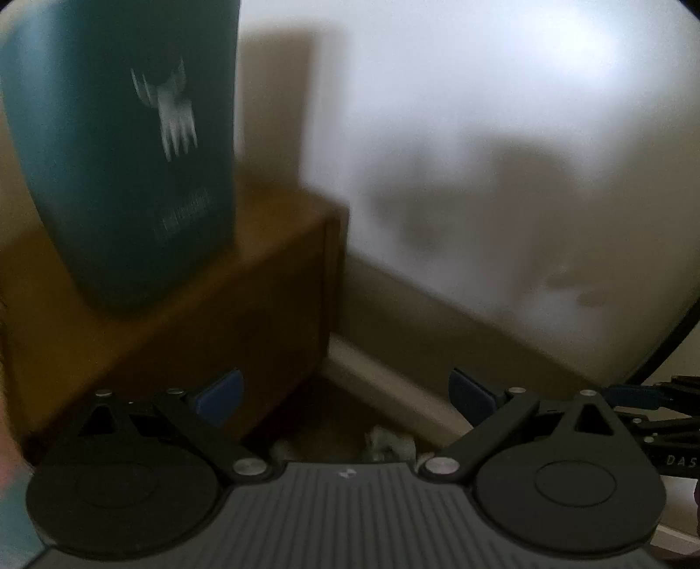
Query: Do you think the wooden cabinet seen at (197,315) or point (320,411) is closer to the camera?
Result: wooden cabinet seen at (197,315)
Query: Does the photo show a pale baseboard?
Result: Yes
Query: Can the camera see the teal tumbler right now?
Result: Yes
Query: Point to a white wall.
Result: (503,131)
